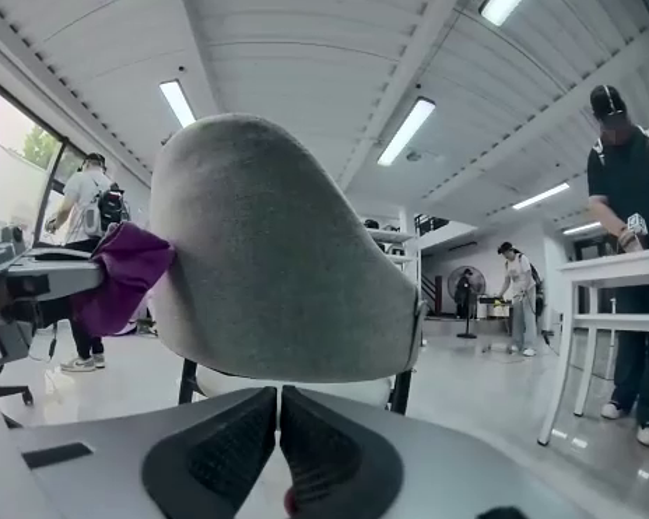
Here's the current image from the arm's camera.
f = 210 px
Tell me by how much the point at 463,390 is farther from the camera than the point at 325,311. Report lengths in centimeters. Roughly is fine. Digits only. 119
Distance between the point at 416,346 and the point at 118,123 please
Report lengths in centimeters. Roughly is fine. Digits only. 397
Distance of the cloth at 123,274 from the lens? Report lengths in centimeters. Roughly is fine. Digits only. 15
which one is more distant the point at 118,123 or the point at 90,286 point at 118,123
Distance of the point at 416,346 from camera < 20 centimetres? Yes or no? no
Check whether the point at 137,246 lies at a greater depth than the point at 437,161. Yes or no? no
